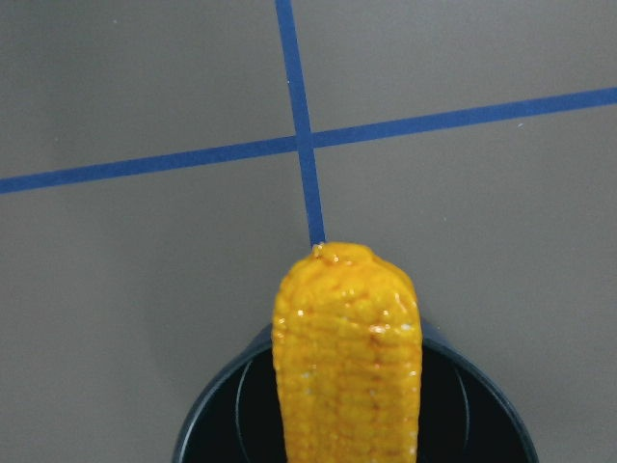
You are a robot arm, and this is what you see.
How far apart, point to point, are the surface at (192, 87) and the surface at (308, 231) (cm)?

~12.0 cm

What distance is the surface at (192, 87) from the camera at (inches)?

~11.3 in

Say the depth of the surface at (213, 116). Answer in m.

~0.288 m

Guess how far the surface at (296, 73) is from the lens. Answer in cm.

~28.2 cm

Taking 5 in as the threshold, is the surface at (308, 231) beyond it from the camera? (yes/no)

yes

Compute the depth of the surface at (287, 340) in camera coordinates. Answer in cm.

~14.3 cm

